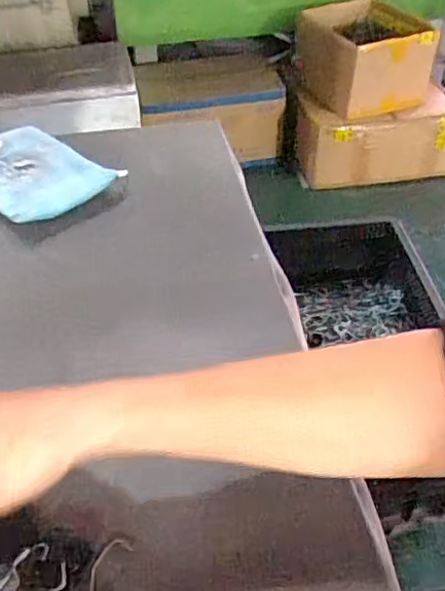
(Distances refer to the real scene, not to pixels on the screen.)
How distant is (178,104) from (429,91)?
2.205 ft

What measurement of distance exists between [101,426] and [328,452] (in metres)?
0.125

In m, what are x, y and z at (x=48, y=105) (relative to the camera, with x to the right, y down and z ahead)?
(-0.444, -0.488, 1.528)

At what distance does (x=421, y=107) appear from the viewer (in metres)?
1.571

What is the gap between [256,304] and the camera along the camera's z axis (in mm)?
526

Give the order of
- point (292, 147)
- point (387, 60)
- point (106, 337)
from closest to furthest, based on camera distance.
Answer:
1. point (106, 337)
2. point (387, 60)
3. point (292, 147)

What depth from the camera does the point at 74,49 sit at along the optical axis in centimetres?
178.8

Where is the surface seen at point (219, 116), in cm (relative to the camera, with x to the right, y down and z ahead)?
(-0.8, -47.3, 158.1)

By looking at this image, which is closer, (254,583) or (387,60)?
(254,583)

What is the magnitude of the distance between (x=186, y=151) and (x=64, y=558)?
48.1cm

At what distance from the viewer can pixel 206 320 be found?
1.718 feet

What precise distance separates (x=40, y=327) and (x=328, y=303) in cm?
42.3

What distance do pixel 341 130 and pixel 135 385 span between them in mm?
1326

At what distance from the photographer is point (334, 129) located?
1.521 meters

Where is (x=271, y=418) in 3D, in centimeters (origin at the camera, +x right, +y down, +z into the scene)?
(2.7, 6.7, 33.4)

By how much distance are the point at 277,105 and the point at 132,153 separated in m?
1.034

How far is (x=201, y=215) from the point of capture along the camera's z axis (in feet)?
2.019

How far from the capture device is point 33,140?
2.176 feet

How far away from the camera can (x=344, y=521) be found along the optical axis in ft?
1.237

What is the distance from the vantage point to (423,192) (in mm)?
1651

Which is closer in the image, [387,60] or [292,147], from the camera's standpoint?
[387,60]

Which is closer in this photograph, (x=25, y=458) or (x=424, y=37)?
(x=25, y=458)

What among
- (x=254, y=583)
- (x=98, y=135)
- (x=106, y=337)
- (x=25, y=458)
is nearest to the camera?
(x=25, y=458)
